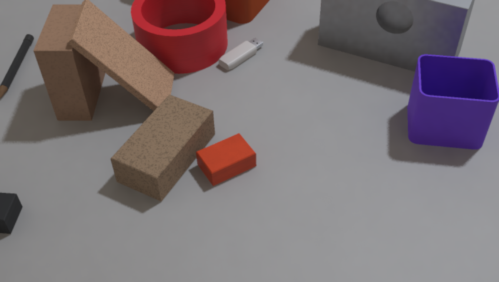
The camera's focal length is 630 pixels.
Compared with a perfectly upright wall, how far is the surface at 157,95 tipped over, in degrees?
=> 38 deg.
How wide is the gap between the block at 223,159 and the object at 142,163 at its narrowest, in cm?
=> 0.5 centimeters.
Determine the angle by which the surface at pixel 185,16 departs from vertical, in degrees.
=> 0 deg.
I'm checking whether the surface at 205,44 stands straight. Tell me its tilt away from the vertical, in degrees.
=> 0 deg.
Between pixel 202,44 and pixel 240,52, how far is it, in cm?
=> 4.5 centimeters.
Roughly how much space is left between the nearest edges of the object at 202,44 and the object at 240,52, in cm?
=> 0.5 centimeters.
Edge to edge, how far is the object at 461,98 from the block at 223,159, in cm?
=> 14.3 centimeters.
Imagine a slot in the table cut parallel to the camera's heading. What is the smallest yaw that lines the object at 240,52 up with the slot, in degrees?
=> 46 deg.
